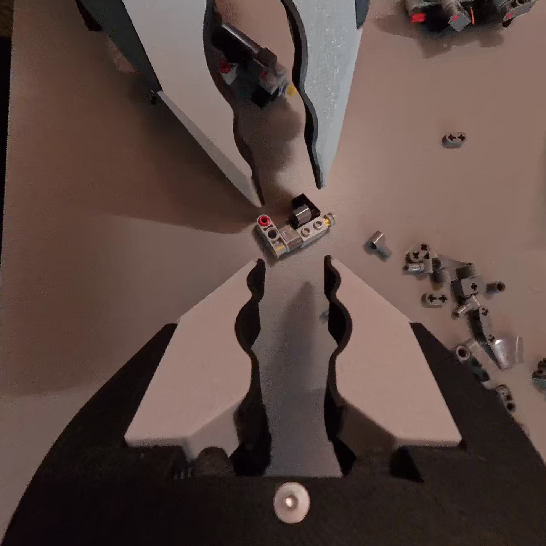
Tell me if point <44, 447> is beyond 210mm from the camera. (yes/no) No
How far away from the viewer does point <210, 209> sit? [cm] 17
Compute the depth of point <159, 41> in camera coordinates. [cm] 11
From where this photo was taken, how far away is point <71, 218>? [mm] 158
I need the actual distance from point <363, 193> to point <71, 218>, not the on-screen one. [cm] 16
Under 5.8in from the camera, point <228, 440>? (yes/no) Yes
